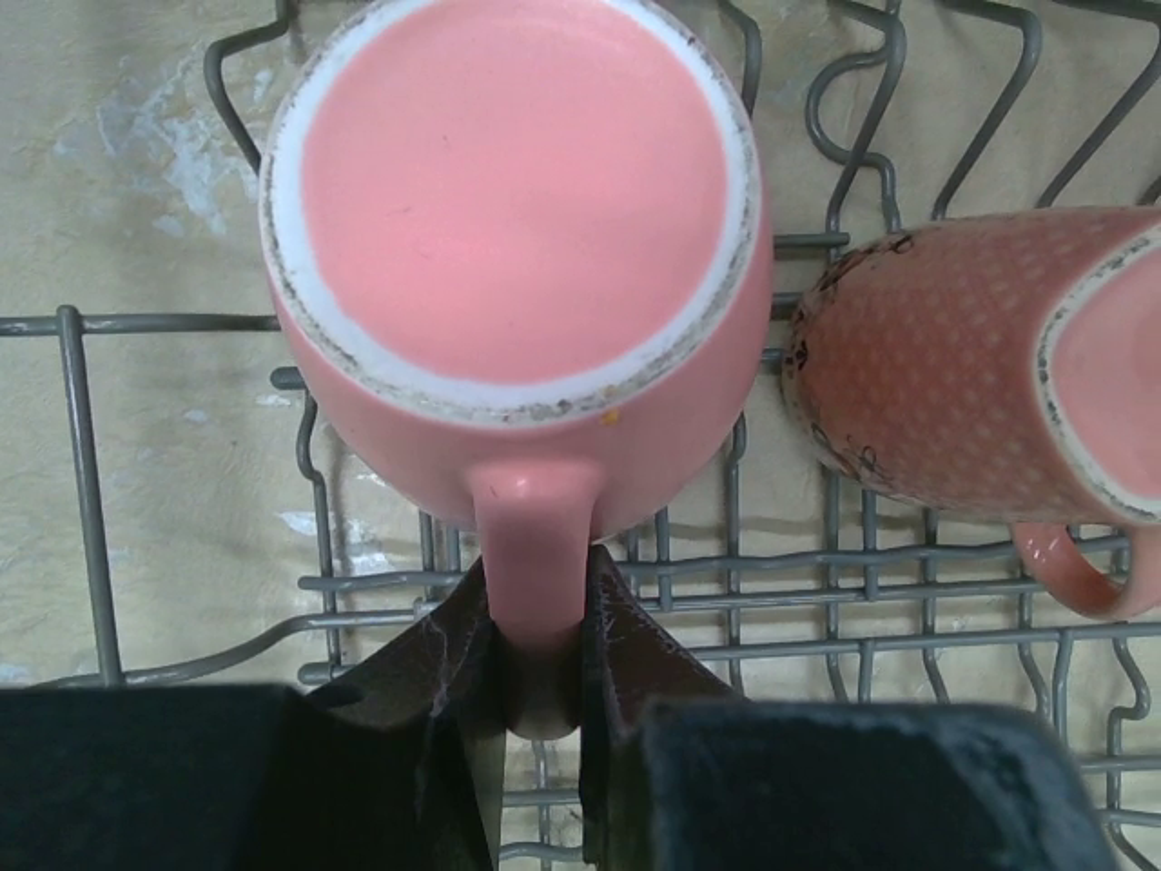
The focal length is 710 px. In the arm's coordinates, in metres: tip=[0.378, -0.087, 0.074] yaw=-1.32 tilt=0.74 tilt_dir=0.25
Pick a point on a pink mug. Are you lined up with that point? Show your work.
Pink mug: at (517, 249)
Going straight down, the gripper lands at: (550, 560)
Gap right in the image: about -0.001 m
Gap up in the image: about 0.053 m
Image right, in the arm's axes = (cos(yaw), sin(yaw)) = (cos(-1.32), sin(-1.32)) = (0.248, -0.969)
Image up, in the arm's axes = (-sin(yaw), cos(yaw)) = (0.969, 0.248)
Move = gap right * image right + gap up * image up = -0.001 * (0.248, -0.969) + 0.053 * (0.969, 0.248) = (0.051, 0.014) m
Goal = tip + move = (0.378, -0.087) + (0.051, 0.014) = (0.429, -0.073) m
Length of the move = sqrt(0.051^2 + 0.014^2) = 0.053 m
Lined up (within 0.02 m)? 0.053 >= 0.02, so no
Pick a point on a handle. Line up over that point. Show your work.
Handle: at (1045, 545)
Going straight down, the gripper lands at: (550, 560)
Gap right in the image: about 0.118 m
Gap up in the image: about -0.001 m
Image right, in the arm's axes = (cos(yaw), sin(yaw)) = (cos(-1.32), sin(-1.32)) = (0.248, -0.969)
Image up, in the arm's axes = (-sin(yaw), cos(yaw)) = (0.969, 0.248)
Move = gap right * image right + gap up * image up = 0.118 * (0.248, -0.969) + (-0.001) * (0.969, 0.248) = (0.028, -0.115) m
Goal = tip + move = (0.378, -0.087) + (0.028, -0.115) = (0.406, -0.202) m
Length of the move = sqrt(0.028^2 + (-0.115)^2) = 0.118 m
Lined up already (within 0.02 m)? 0.118 >= 0.02, so no
